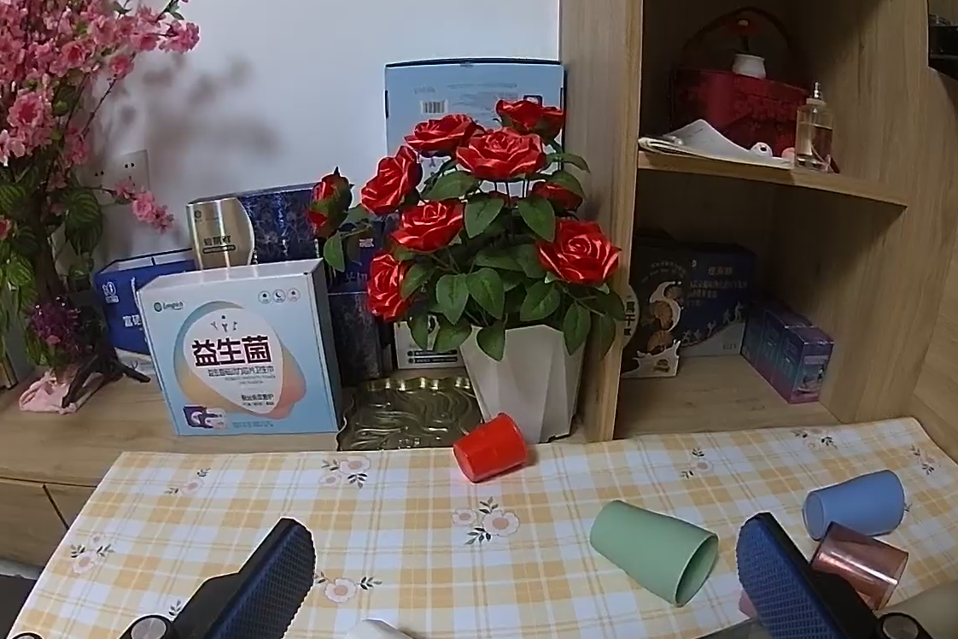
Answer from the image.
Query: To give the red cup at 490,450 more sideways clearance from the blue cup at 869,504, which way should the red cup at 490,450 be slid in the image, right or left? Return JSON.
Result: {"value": "left"}
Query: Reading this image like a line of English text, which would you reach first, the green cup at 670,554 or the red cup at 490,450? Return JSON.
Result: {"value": "the red cup"}
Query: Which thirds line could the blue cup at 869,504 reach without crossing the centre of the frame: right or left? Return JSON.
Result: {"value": "right"}
